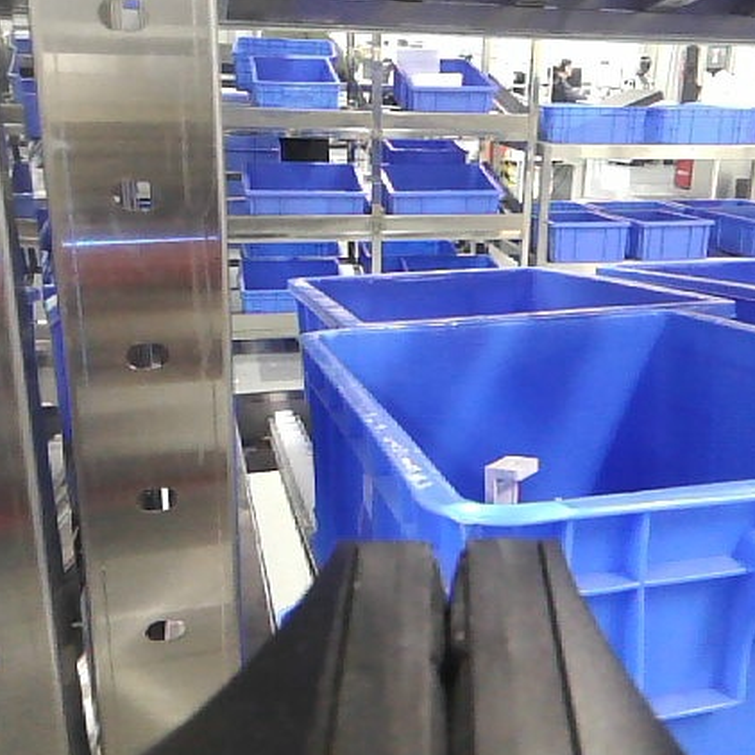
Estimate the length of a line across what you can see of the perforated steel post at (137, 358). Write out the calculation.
True size: about 4.6 cm
Edge pixels: (69, 365), (229, 350)
Apparent size = sqrt((229 - 69)^2 + (365 - 350)^2) = 161 px
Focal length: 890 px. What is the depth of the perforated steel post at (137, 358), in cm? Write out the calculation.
Distance from the camera = focal length * true size / apparent size = 890 * 4.6 / 161 = 25.4 cm
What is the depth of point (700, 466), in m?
0.682
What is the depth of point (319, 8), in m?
0.927
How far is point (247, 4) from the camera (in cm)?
91.4
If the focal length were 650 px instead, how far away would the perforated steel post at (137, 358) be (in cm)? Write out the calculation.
Distance from the camera = focal length * true size / apparent size = 650 * 4.6 / 161 = 18.6 cm
